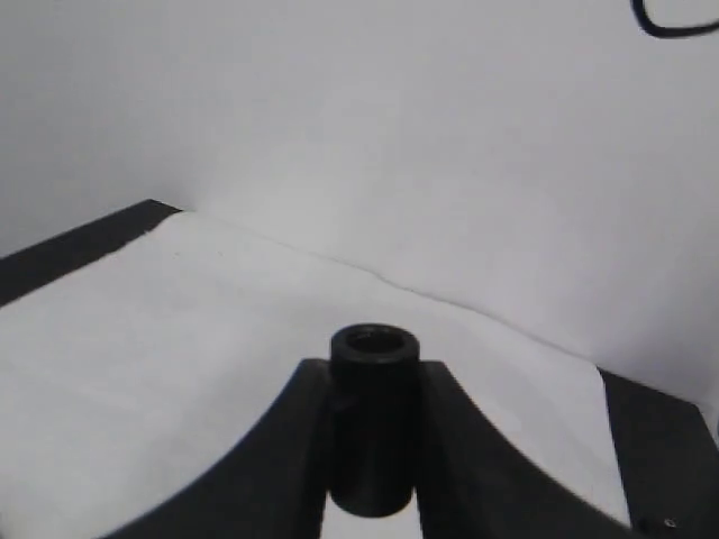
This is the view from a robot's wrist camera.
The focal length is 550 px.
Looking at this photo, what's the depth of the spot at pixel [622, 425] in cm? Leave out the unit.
61
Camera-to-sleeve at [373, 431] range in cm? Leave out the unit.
10
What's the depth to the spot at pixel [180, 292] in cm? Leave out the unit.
61
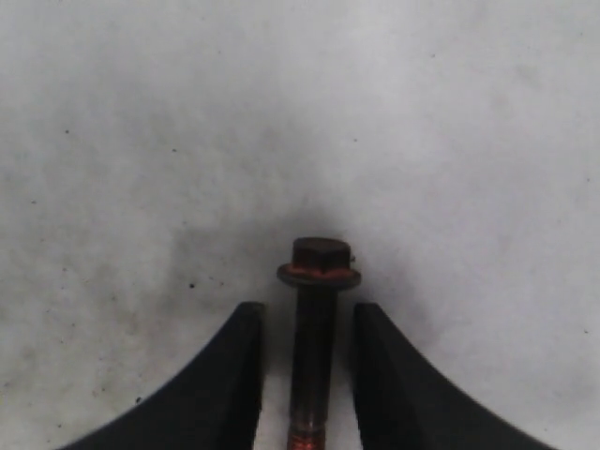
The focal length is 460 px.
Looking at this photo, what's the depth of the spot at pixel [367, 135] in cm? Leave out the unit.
12
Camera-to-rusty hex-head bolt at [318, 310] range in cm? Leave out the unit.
11
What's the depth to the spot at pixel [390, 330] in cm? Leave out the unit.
10
